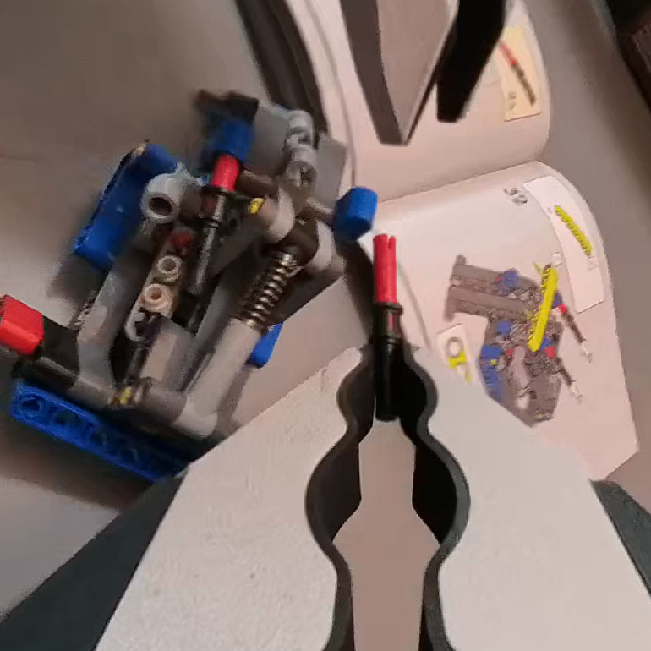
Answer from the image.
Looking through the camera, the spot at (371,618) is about 20.1 cm away.
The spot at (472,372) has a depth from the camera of 22.7 cm.
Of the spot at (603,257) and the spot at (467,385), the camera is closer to the spot at (467,385).
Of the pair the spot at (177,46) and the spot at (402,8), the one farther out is the spot at (177,46).
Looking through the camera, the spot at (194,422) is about 14.4 cm away.
